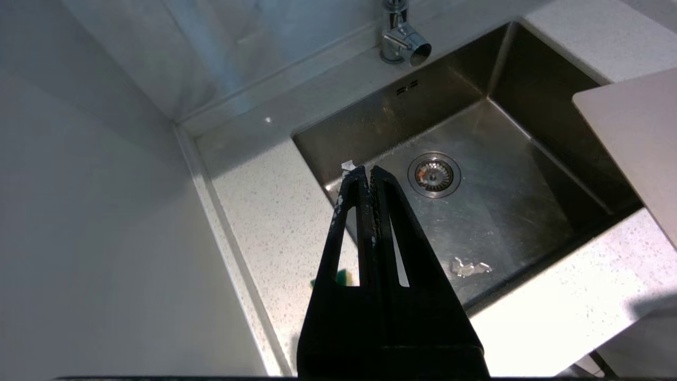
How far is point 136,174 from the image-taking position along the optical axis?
1.209 feet

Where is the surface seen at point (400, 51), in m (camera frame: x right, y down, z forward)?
(0.107, -0.249, 0.589)

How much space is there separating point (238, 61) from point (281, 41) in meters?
0.08

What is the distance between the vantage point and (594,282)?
1.406 ft

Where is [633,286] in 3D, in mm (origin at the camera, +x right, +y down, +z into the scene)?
(366, 112, 422)

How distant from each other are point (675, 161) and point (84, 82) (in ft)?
2.50

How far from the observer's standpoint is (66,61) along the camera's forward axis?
0.34m

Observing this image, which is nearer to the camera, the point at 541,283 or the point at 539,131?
the point at 541,283

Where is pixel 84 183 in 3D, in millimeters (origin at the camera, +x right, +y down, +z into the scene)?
(-210, -10, 281)

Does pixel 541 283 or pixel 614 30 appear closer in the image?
pixel 541 283

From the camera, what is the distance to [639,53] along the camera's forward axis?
0.58m

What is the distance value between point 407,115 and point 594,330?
489 millimetres

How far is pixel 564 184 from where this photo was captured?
71.2 centimetres

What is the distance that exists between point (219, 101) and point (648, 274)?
2.192ft

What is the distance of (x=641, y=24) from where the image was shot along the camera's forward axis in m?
0.61

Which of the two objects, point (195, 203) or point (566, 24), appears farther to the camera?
point (566, 24)

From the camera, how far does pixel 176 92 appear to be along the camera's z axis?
0.54m

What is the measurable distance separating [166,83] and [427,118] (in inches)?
20.68

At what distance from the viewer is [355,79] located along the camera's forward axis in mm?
643

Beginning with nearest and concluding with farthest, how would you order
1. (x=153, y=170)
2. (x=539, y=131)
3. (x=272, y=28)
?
(x=153, y=170), (x=272, y=28), (x=539, y=131)

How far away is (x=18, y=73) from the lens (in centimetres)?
26.9

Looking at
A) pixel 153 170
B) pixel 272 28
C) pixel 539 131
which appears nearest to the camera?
pixel 153 170

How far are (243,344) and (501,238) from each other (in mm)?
525
